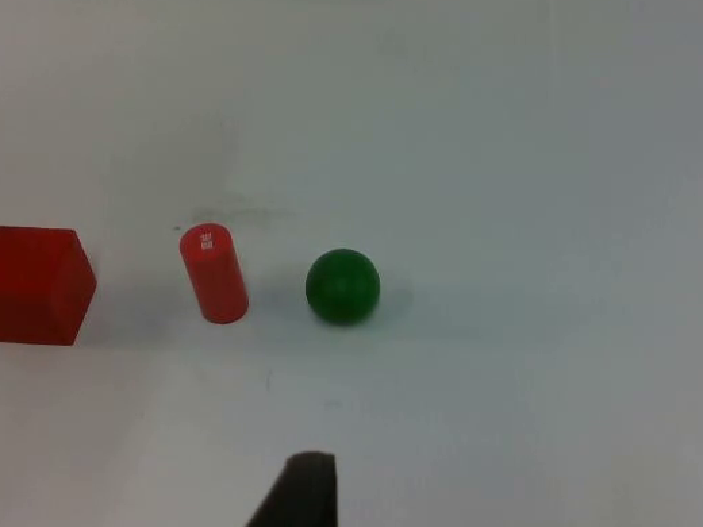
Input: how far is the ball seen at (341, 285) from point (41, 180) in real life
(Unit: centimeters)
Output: About 24.9 cm apart.
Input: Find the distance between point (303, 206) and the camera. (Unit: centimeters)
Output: Approximately 55.1 cm.
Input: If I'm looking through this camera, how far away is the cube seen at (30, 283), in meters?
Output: About 0.453 m.
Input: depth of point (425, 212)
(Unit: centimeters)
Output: It's about 54.1 cm away.
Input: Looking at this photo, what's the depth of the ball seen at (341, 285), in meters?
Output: It's 0.460 m away.
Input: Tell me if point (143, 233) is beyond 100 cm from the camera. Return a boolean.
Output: False
